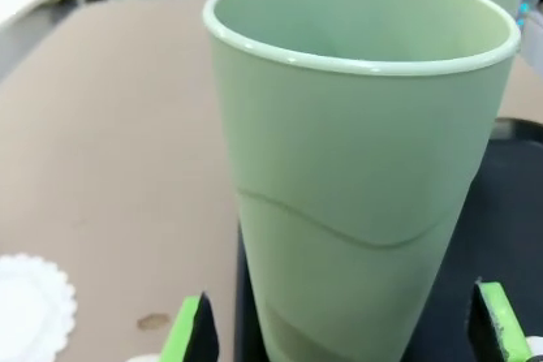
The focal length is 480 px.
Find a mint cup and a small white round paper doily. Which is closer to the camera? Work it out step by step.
Mint cup: at (361, 80), depth: about 9.2 cm
Small white round paper doily: at (1, 322), depth: about 20.8 cm
Comparison: 9.2 < 20.8
Closer: mint cup
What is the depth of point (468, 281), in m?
0.245
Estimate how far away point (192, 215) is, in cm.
28.9
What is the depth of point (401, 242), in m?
0.124
